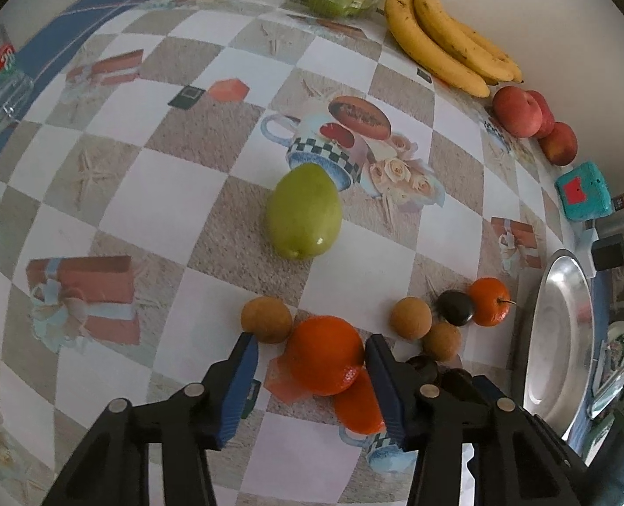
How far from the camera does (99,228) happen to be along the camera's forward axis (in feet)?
0.414

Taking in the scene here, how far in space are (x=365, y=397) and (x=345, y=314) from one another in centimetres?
5.2

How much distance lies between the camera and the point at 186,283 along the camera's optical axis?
0.135 metres

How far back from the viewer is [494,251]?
20.1 centimetres

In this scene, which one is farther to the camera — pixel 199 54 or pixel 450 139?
pixel 450 139

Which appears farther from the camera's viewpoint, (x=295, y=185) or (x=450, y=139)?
(x=450, y=139)

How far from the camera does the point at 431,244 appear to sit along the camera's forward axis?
0.598 feet

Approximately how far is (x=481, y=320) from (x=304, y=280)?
13.0cm

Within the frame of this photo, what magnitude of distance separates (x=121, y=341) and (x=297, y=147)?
0.162 meters

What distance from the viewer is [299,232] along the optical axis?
12.6 cm

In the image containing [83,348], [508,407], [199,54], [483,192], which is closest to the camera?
[508,407]

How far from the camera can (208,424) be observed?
0.193ft

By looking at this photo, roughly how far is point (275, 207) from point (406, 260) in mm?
96

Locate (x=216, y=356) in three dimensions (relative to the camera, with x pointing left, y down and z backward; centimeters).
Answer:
(5.1, 5.5, -12.9)

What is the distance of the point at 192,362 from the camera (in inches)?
4.91

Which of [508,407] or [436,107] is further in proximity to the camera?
[436,107]

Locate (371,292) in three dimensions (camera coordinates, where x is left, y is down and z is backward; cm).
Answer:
(-3.6, 2.4, -16.2)

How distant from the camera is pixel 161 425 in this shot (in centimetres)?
5.4

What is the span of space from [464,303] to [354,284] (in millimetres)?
75

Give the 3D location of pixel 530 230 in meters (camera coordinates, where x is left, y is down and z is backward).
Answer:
(-0.243, -0.029, -0.227)

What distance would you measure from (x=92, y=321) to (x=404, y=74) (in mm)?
333

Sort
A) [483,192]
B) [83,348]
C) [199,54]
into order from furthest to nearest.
[483,192] → [199,54] → [83,348]

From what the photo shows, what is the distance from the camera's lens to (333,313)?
15.3 cm
